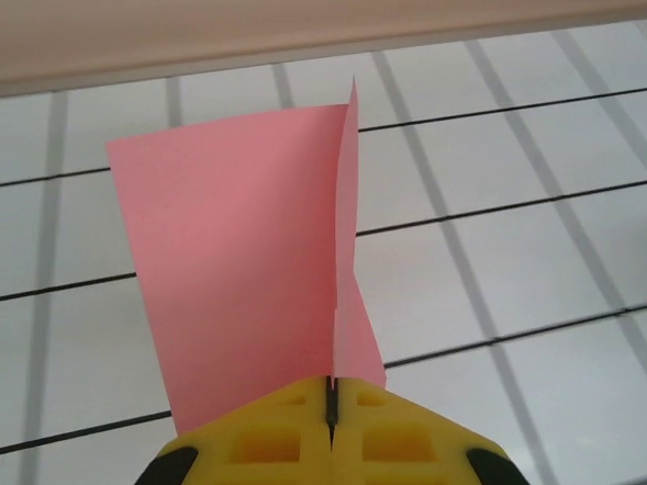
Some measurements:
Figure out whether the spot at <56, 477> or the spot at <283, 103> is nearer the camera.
The spot at <56, 477> is nearer.

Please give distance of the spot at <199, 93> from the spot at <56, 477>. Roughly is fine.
About 12 inches apart.

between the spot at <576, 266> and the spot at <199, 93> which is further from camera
The spot at <199, 93> sits farther back.

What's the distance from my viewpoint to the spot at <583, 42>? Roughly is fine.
Around 18 inches.

